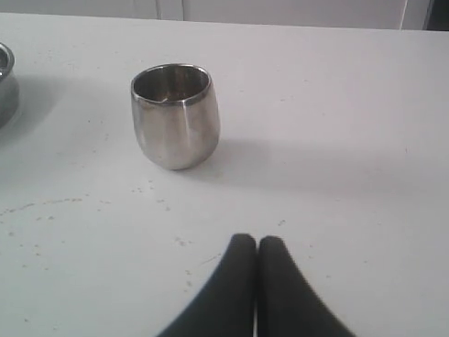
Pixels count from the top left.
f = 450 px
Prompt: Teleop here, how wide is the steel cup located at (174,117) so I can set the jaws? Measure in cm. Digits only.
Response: 7.2

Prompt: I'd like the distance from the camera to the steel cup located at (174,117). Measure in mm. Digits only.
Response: 363

